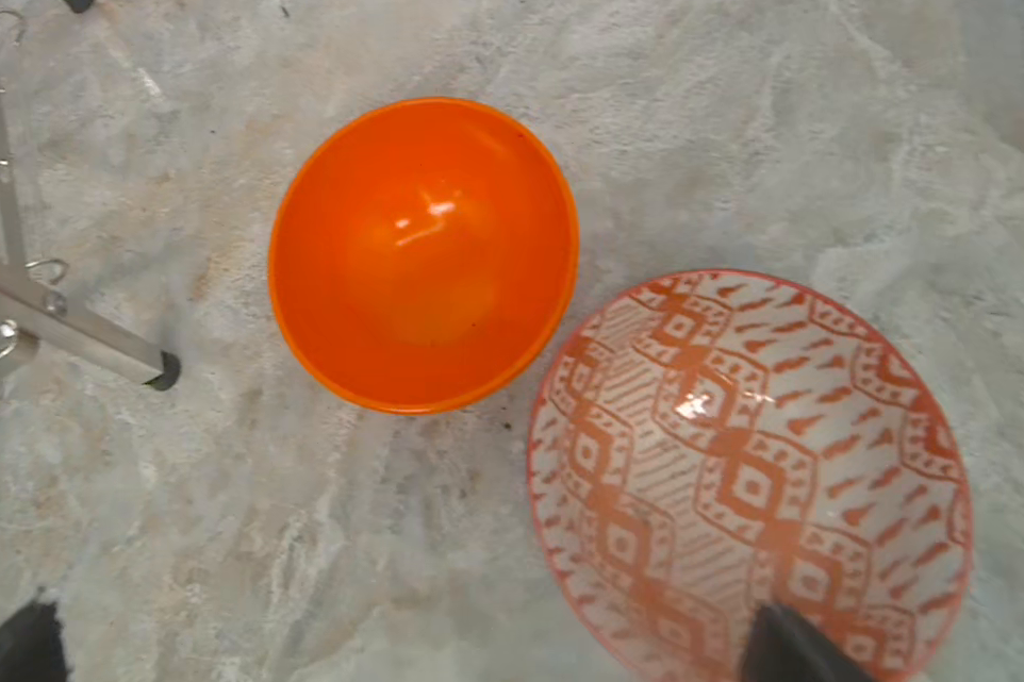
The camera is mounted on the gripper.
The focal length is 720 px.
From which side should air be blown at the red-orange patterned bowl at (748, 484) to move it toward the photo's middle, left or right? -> right
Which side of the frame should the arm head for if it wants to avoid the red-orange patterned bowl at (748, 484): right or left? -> left
